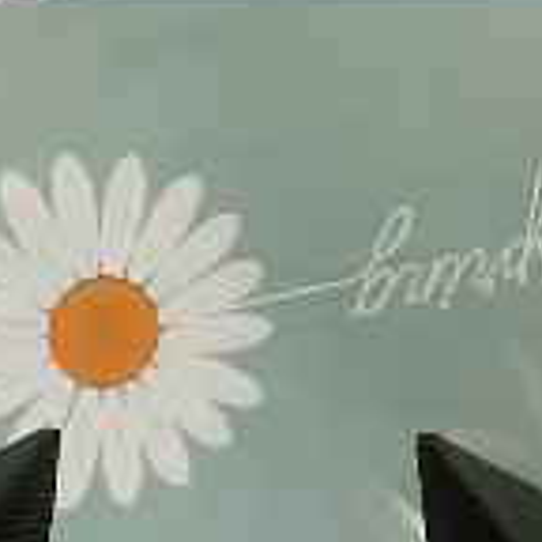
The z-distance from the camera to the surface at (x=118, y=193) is 12 inches.
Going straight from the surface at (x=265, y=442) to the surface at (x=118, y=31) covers 6 inches.
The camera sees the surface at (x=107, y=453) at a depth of 12 inches.
